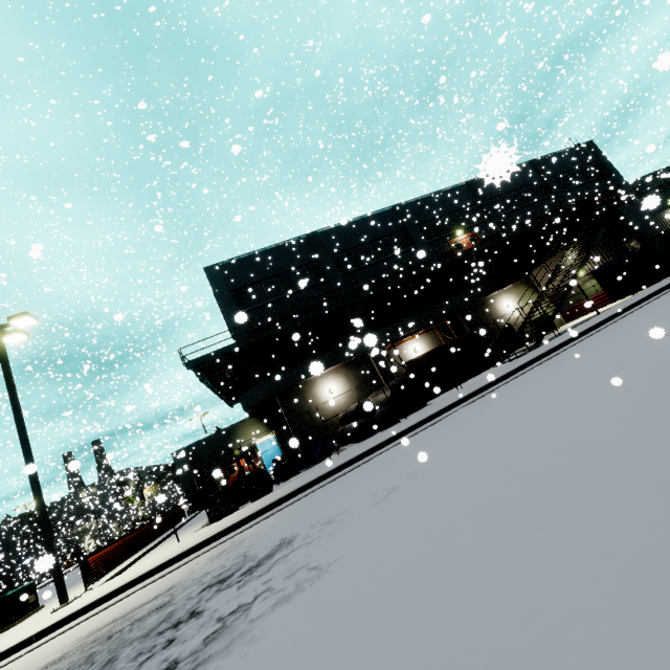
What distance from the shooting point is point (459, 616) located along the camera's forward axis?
7.14 feet

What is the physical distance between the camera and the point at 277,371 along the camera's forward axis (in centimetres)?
2252

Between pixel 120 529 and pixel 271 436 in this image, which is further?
pixel 120 529

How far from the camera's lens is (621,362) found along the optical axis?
257 inches

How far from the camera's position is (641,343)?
286 inches

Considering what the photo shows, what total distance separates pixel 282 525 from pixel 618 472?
662 cm

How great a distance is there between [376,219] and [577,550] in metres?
27.9

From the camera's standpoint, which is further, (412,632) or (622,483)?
(622,483)

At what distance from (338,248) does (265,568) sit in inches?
931

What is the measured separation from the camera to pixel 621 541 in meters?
2.11

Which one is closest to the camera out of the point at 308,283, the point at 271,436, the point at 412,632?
the point at 412,632

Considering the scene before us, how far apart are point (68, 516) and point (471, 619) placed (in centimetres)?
8611

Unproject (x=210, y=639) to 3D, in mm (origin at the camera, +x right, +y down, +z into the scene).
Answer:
(-1351, 3312, 3648)

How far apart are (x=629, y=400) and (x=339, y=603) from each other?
4328mm

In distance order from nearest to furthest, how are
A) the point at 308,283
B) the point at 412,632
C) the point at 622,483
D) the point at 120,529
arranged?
1. the point at 412,632
2. the point at 622,483
3. the point at 308,283
4. the point at 120,529

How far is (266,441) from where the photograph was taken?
1049 inches

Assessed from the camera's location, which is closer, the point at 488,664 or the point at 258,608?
the point at 488,664

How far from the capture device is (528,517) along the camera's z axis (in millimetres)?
2871

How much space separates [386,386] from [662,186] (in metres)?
75.1

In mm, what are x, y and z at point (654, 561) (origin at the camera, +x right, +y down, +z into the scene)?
(1770, 1254, 1854)

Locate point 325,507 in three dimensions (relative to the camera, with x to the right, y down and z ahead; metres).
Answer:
(-0.21, 3.67, 7.14)

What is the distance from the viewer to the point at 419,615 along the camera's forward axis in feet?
7.78

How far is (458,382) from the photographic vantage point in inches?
588
